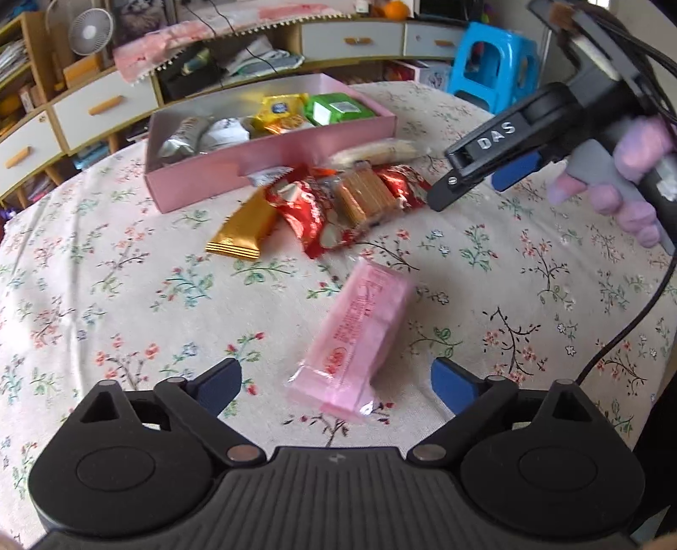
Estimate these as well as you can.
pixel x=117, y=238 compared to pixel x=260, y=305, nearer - Pixel x=260, y=305.
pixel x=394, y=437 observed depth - 14.6 cm.
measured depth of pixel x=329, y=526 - 4.1 cm.
